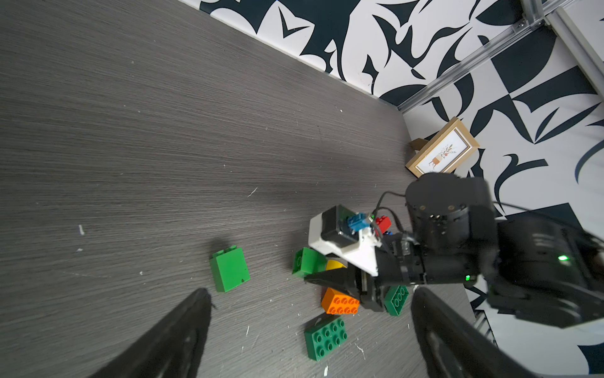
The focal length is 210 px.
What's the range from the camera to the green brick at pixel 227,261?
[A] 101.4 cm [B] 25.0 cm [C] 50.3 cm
[B] 25.0 cm
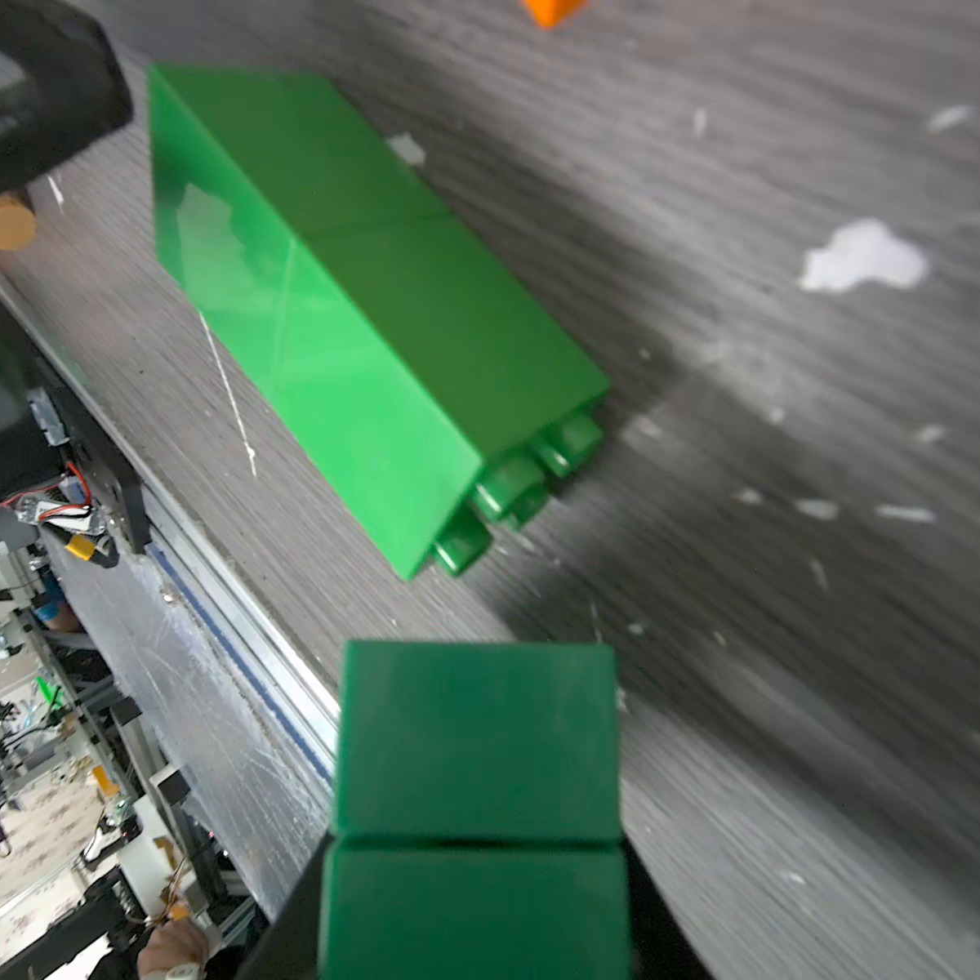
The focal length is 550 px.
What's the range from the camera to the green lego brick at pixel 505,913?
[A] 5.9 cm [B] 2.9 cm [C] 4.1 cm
[A] 5.9 cm
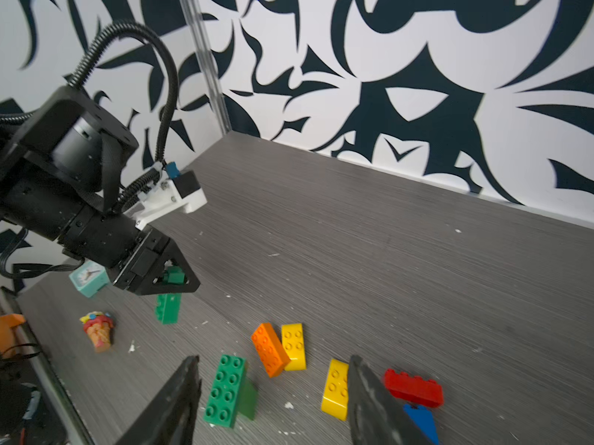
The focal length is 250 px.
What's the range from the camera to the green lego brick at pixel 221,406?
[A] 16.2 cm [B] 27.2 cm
[B] 27.2 cm
